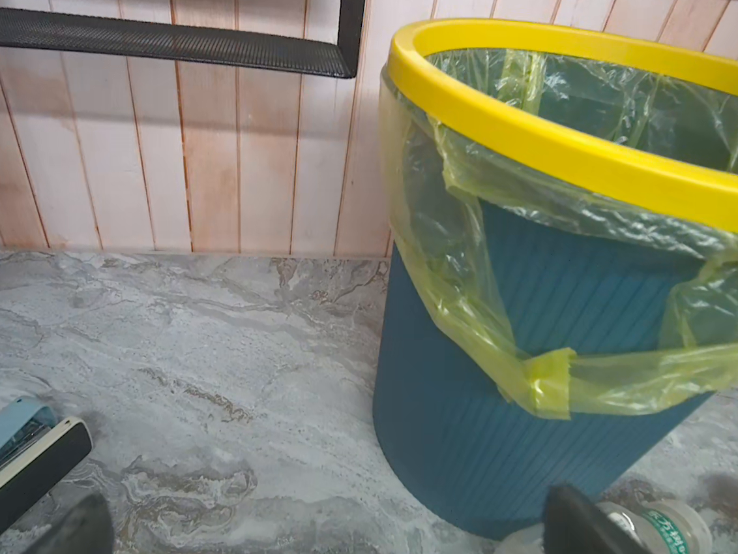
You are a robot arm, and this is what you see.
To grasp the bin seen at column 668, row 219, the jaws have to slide right.
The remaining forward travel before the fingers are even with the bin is 3 inches.
